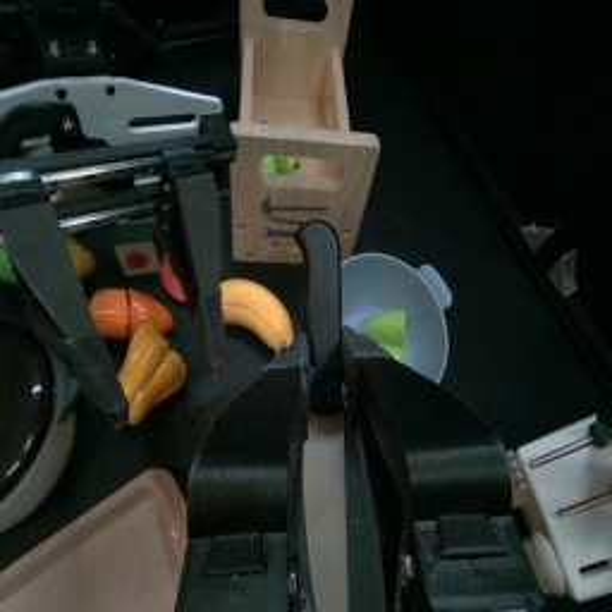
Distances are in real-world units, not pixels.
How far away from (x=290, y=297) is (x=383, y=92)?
328mm

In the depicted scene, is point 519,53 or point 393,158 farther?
point 393,158

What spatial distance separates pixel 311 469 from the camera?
11.8 cm

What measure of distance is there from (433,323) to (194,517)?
1.045 ft

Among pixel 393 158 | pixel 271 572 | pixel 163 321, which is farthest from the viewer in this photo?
pixel 393 158

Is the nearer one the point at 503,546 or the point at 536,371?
the point at 503,546

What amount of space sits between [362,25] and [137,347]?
573 millimetres

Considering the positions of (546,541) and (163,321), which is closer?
(546,541)

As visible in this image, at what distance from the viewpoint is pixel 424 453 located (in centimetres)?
7.5

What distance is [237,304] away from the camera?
362 mm

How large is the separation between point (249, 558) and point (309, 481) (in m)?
0.048

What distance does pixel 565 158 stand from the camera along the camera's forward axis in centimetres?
40.4

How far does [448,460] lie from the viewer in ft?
0.240

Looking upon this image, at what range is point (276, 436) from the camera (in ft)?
0.274

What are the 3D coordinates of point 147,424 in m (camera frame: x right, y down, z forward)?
(-0.144, 0.081, 0.334)

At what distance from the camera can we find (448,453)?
0.243 ft

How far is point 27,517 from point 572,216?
56.2 centimetres

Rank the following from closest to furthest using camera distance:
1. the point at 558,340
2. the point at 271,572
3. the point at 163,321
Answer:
the point at 271,572
the point at 163,321
the point at 558,340

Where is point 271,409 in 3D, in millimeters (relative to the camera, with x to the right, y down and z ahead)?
(-9, 20, 93)

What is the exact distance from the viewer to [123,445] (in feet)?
1.062

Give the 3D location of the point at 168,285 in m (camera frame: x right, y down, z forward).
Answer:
(-0.143, -0.014, 0.384)

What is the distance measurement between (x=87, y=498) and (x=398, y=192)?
0.420m

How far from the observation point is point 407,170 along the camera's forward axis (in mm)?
512
